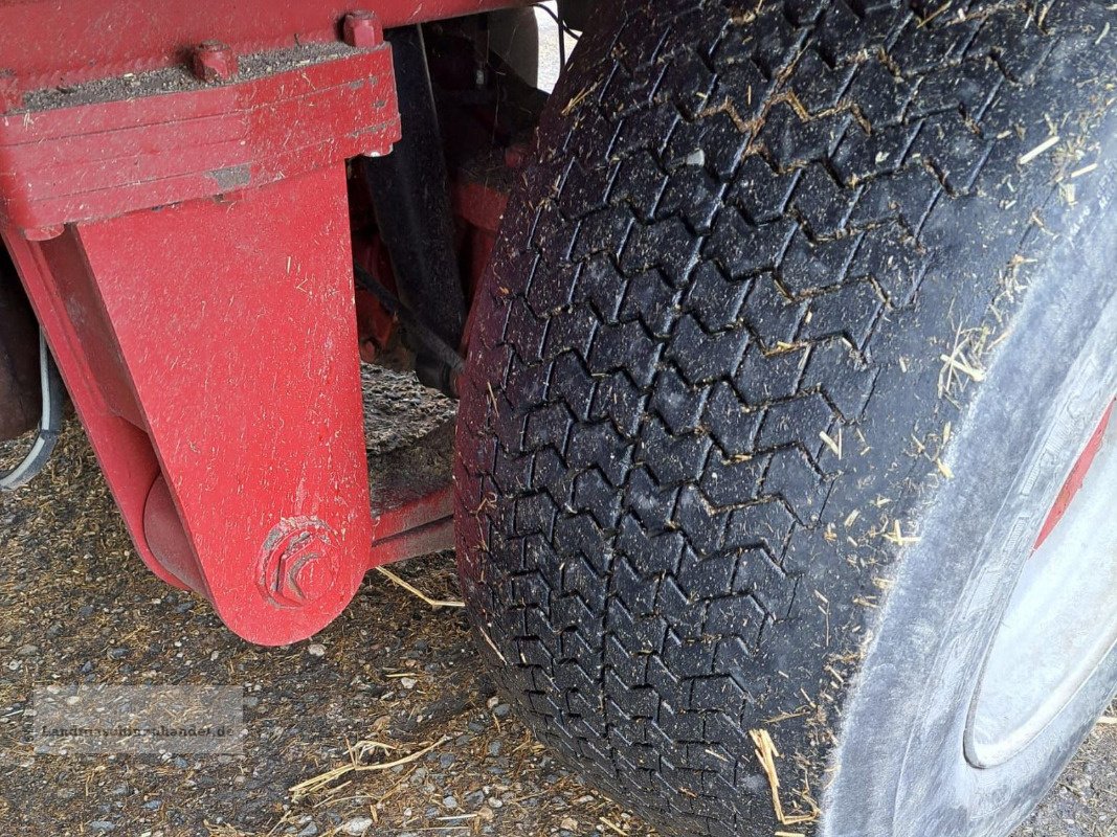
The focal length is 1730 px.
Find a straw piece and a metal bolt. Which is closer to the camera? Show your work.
Straw piece: at (418, 591), depth ≈ 162.9 cm
Metal bolt: at (298, 563), depth ≈ 126.3 cm
Depths: 126.3 < 162.9
Answer: metal bolt
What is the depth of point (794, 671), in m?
1.077
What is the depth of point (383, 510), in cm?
135.4
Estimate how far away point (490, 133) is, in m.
1.436
